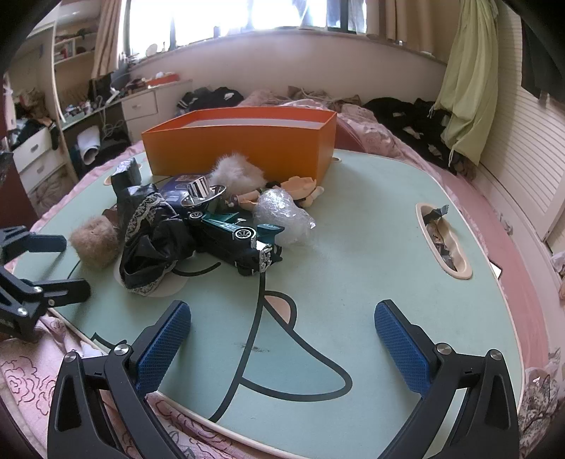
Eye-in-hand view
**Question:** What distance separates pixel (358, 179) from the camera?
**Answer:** roughly 0.240m

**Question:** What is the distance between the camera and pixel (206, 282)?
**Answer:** roughly 0.131m

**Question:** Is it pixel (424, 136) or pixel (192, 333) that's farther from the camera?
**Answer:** pixel (424, 136)

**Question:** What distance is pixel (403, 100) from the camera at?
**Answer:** roughly 0.988m

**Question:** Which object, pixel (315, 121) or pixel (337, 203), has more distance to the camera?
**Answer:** pixel (315, 121)

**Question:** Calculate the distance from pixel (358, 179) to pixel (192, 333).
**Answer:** roughly 0.231m

